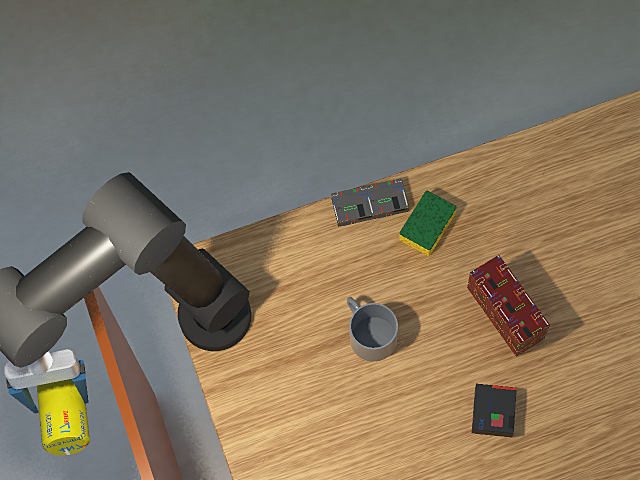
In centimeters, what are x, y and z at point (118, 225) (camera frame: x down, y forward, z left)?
(-2.1, 208.9, 28.7)

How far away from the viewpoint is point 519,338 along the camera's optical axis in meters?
2.609

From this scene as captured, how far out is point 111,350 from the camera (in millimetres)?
2604

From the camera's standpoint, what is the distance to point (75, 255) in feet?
6.940

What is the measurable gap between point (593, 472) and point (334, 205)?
68.5 centimetres

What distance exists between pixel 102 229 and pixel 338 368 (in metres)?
0.724

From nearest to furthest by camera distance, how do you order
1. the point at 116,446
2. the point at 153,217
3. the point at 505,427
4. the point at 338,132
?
the point at 153,217 < the point at 505,427 < the point at 116,446 < the point at 338,132

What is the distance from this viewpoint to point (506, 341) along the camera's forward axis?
2690 millimetres

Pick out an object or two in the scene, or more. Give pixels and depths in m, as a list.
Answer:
- sponge [427, 223]: 2.748 m
- box [494, 410]: 2.622 m

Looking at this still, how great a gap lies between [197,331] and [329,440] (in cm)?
31.3

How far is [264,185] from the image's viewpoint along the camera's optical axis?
12.399 ft

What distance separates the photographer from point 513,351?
268.3cm

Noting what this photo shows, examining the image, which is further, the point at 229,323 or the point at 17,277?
the point at 229,323

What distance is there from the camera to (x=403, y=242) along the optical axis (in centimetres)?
277.5

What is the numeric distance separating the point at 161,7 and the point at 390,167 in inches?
30.66

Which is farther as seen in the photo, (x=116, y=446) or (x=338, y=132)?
(x=338, y=132)

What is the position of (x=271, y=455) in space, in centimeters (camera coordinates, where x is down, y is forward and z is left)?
(38.7, 263.6, 8.7)

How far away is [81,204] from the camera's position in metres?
3.776
